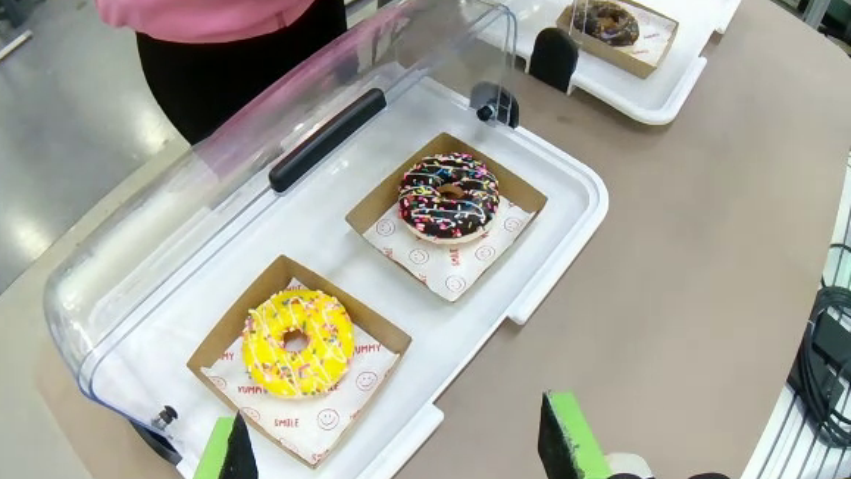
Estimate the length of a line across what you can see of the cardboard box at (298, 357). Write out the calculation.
Physical size: about 14.1 cm
Edge pixels: (230, 307), (364, 405)
Size in pixels = sqrt((364 - 230)^2 + (405 - 307)^2) = 166 px
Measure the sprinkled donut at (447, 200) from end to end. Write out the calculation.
Physical size: about 9.1 cm
Edge pixels: (399, 197), (498, 197)
Size in pixels = 498 - 399 = 99 px
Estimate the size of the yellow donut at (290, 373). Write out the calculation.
Physical size: about 9.1 cm
Edge pixels: (243, 344), (353, 344)
Size in pixels = 353 - 243 = 110 px
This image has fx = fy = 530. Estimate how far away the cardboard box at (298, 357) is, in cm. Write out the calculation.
Distance from the camera = focal length * physical size / size in pixels = 530 * 14.1 / 166 = 45.0 cm
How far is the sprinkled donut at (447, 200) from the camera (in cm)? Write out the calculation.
Distance from the camera = focal length * physical size / size in pixels = 530 * 9.1 / 99 = 48.7 cm
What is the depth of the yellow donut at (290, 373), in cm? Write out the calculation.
Distance from the camera = focal length * physical size / size in pixels = 530 * 9.1 / 110 = 43.8 cm
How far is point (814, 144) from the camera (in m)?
0.535
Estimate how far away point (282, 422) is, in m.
0.417
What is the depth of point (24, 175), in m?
1.857
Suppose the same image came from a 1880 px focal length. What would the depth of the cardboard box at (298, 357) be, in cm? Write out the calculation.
Distance from the camera = focal length * physical size / size in pixels = 1880 * 14.1 / 166 = 159.7 cm
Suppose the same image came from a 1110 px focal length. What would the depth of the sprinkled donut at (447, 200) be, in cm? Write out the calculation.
Distance from the camera = focal length * physical size / size in pixels = 1110 * 9.1 / 99 = 102.0 cm
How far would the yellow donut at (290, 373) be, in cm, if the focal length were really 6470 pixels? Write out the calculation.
Distance from the camera = focal length * physical size / size in pixels = 6470 * 9.1 / 110 = 535.2 cm
